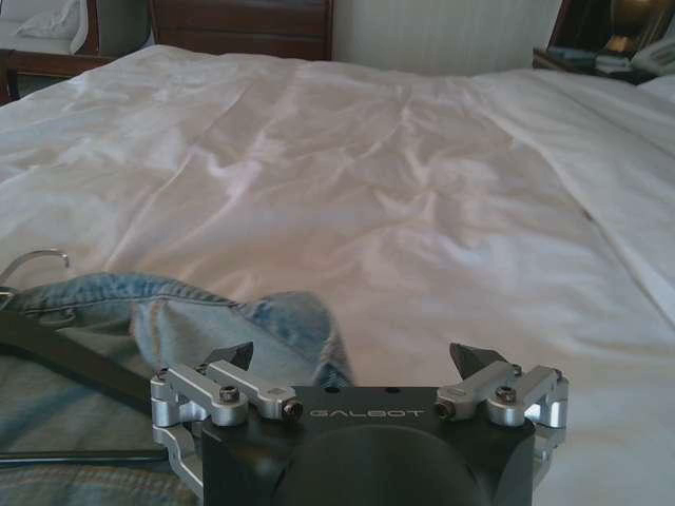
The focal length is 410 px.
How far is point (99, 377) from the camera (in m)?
0.319
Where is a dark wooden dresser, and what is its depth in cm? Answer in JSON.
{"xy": [289, 28], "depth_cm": 259.7}
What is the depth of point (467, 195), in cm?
60.5
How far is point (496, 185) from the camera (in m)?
0.616
